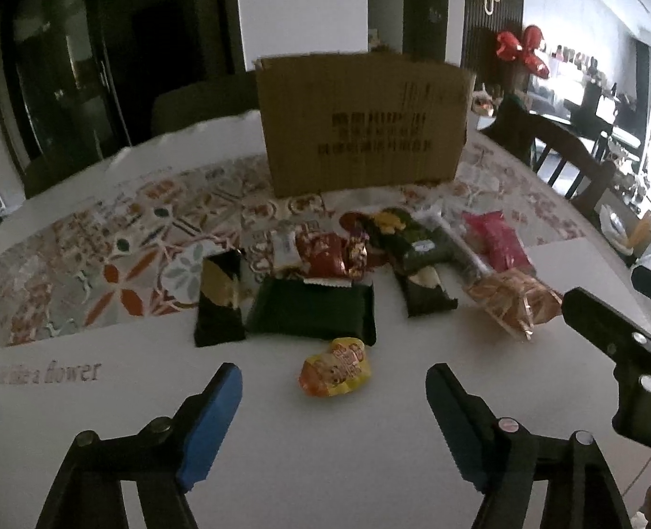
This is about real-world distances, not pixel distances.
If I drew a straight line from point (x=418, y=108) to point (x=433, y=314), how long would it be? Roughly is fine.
21 cm
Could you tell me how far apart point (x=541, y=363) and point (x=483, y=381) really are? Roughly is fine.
6 cm
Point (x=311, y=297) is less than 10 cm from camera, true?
No
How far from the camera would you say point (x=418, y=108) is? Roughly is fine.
27 cm
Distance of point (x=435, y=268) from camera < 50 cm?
Yes
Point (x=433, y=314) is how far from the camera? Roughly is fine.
21 cm
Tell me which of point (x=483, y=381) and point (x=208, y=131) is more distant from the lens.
Point (x=208, y=131)
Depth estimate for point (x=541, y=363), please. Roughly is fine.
17 cm
